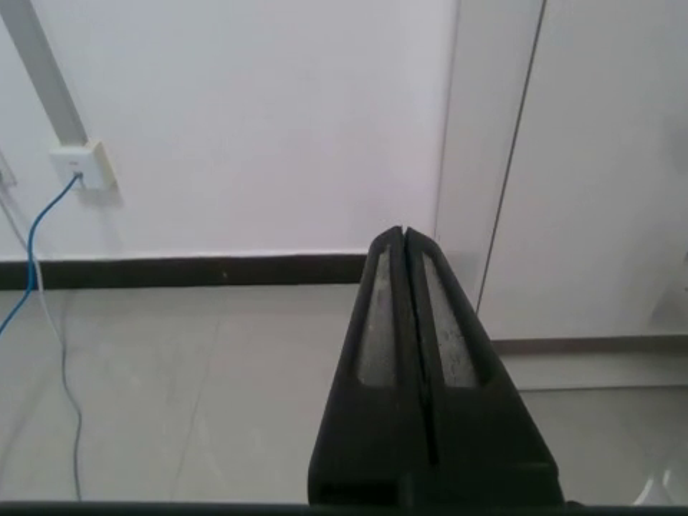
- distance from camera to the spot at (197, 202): 68.3 centimetres
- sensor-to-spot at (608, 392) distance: 64.2 centimetres
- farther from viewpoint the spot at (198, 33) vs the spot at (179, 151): the spot at (179, 151)
